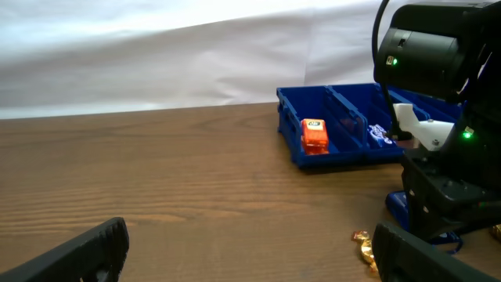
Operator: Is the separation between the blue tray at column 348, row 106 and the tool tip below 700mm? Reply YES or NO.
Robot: YES.
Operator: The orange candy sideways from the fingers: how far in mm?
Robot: 91mm to the right.
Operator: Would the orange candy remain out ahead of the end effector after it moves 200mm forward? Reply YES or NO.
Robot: YES.
